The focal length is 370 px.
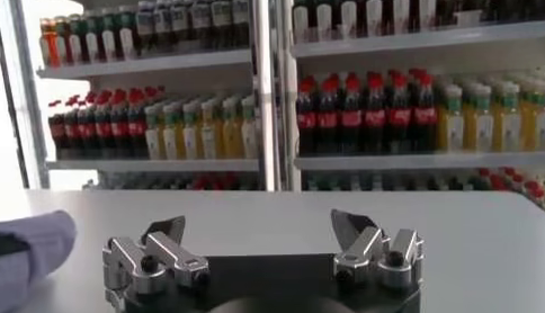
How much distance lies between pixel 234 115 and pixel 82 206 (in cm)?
64.0

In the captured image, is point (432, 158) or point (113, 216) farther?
point (432, 158)

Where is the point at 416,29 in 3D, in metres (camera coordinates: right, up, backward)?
(0.420, 0.374, -1.107)

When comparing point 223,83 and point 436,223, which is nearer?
point 436,223

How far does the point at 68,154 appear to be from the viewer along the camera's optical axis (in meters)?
1.413

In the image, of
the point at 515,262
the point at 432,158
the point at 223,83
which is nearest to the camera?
the point at 515,262

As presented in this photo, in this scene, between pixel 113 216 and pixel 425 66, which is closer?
pixel 113 216

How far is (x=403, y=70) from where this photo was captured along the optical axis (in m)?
1.398

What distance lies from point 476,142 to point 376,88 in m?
0.318

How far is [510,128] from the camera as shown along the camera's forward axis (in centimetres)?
106.7

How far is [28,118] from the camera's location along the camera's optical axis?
6.907 ft

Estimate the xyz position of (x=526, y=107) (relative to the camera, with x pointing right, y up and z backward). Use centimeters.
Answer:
(69.8, 13.6, -106.0)

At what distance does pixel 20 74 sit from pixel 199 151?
147.6cm

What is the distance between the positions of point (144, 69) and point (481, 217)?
1101mm

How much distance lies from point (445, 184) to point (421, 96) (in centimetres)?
35.8

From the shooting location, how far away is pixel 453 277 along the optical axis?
426 millimetres

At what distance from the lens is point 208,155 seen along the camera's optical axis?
50.39 inches

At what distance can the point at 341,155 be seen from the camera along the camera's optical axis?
3.873 feet

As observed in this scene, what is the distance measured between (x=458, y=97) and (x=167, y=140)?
0.932 metres

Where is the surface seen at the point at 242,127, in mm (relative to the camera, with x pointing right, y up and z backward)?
(-101, 96, -1234)

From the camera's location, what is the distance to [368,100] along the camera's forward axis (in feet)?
3.741

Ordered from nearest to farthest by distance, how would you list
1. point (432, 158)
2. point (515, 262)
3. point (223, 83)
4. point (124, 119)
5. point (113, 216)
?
point (515, 262), point (113, 216), point (432, 158), point (124, 119), point (223, 83)

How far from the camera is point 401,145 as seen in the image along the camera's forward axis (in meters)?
1.149
